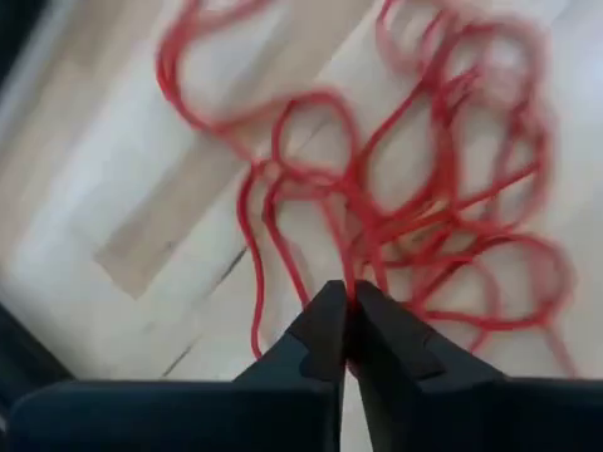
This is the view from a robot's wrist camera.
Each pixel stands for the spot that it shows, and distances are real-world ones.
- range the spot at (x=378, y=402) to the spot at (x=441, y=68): 9.6 cm
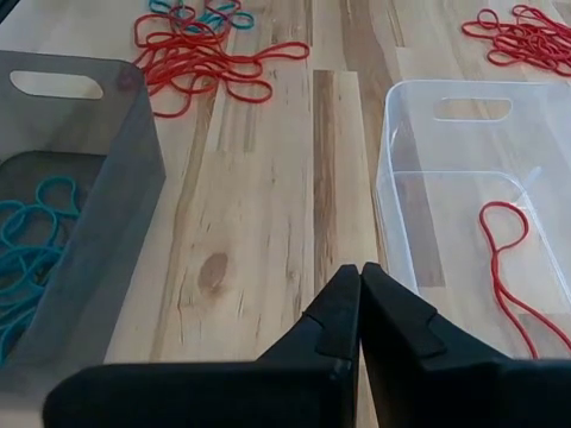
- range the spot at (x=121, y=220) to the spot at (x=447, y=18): 42.3 cm
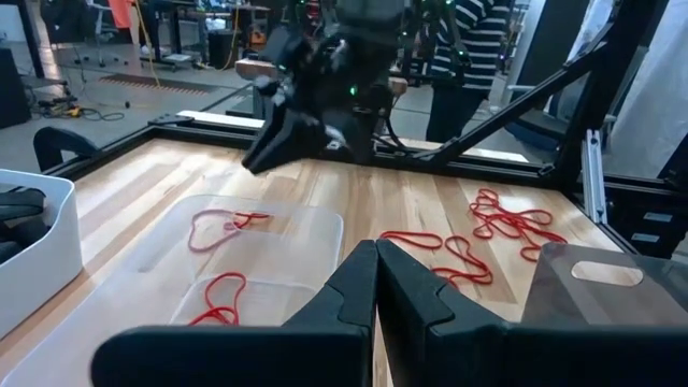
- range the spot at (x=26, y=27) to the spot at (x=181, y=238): 463.1 cm
